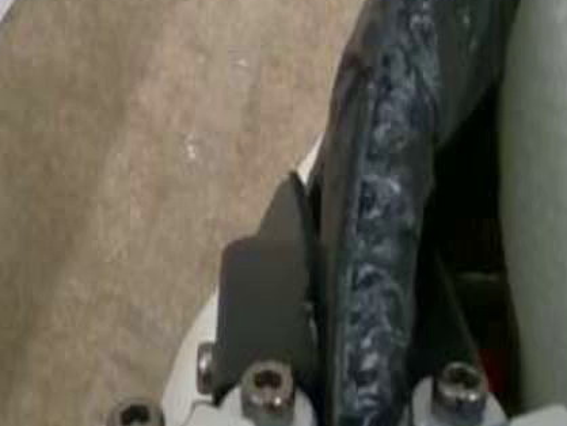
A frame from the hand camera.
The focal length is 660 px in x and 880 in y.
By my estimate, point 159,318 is 571 mm from the camera.
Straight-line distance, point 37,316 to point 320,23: 449 mm.
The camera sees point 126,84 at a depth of 664 mm.
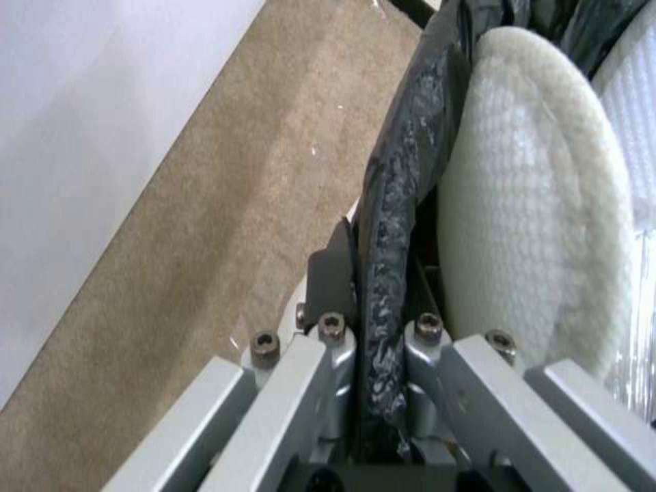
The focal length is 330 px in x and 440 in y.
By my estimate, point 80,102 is 298 mm from the camera.
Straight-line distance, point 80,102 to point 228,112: 325 mm.
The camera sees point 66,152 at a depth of 306 mm.
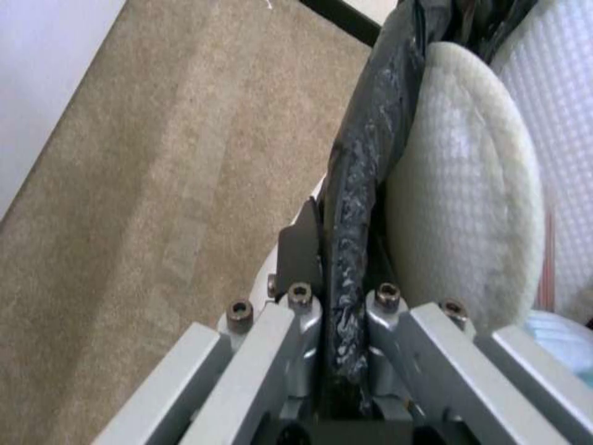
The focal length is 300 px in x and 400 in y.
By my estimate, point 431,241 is 140 mm from the camera.
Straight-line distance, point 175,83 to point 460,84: 546 mm.
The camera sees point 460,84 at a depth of 123 mm.
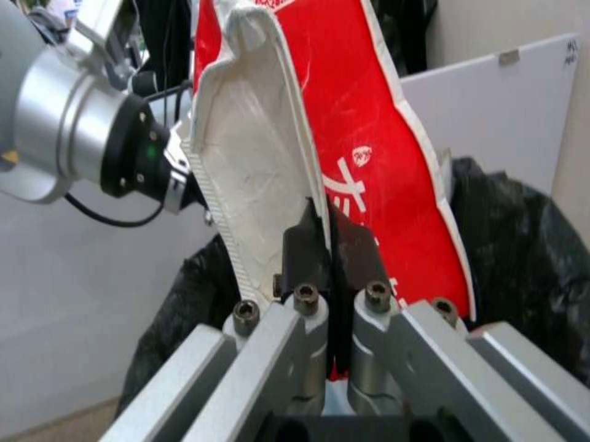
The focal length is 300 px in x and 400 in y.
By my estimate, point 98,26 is 216 mm from the camera.
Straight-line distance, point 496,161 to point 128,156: 737 mm.
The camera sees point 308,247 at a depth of 112 mm.
